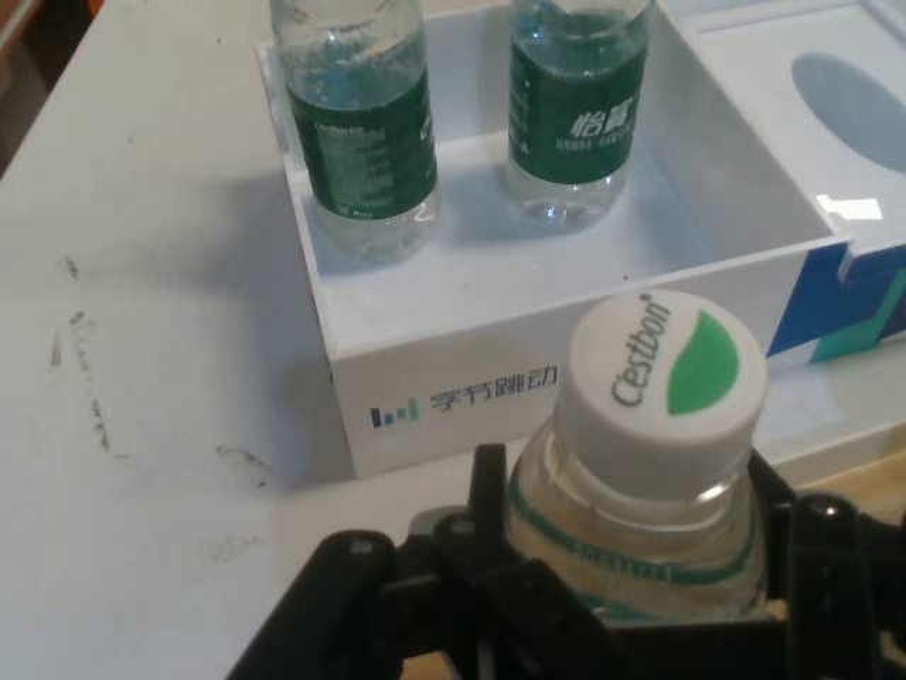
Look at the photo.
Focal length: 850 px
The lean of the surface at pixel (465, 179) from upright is 89°.
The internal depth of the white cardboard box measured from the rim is 8 centimeters.
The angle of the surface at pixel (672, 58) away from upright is 2°.
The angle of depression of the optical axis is 51°.
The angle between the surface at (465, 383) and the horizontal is 90°.
